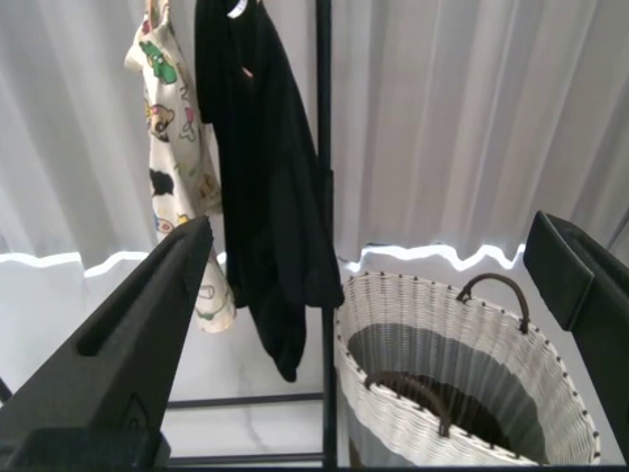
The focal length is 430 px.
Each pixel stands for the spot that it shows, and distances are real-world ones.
[INFO] pixel x=241, y=442 → pixel x=4, y=147 length: 3.9 ft
[INFO] which nearer pixel x=241, y=442 vs pixel x=387, y=74: pixel x=241, y=442
[INFO] pixel x=298, y=175 distance from lens: 1.7 ft
[INFO] camera-to-pixel x=435, y=51 distance: 4.2 ft
